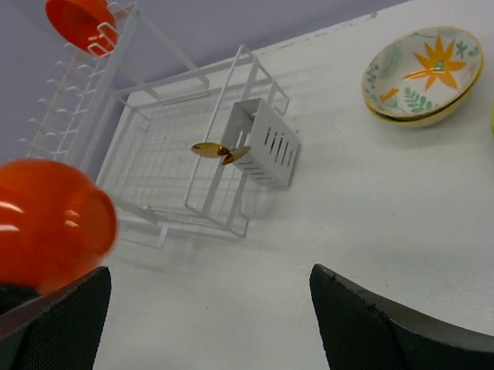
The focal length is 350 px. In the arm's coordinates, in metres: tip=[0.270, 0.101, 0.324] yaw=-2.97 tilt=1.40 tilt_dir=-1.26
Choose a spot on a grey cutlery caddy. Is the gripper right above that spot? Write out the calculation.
Grey cutlery caddy: pixel (265, 141)
Where the gripper would land: (400, 344)
Error right in the picture ≈ -0.092 m
Error up in the picture ≈ 0.258 m
Picture right, in the arm's axes = (cos(yaw), sin(yaw)) = (cos(-2.97), sin(-2.97)) = (-0.985, -0.171)
Picture up, in the arm's axes = (-sin(yaw), cos(yaw)) = (0.171, -0.985)
Move = error right * picture right + error up * picture up = -0.092 * (-0.985, -0.171) + 0.258 * (0.171, -0.985) = (0.135, -0.238) m
Goal = tip + move = (0.270, 0.101) + (0.135, -0.238) = (0.405, -0.137) m
Length of the move = sqrt(0.135^2 + (-0.238)^2) = 0.274 m
Lined up (within 0.02 m)? 0.274 >= 0.02, so no
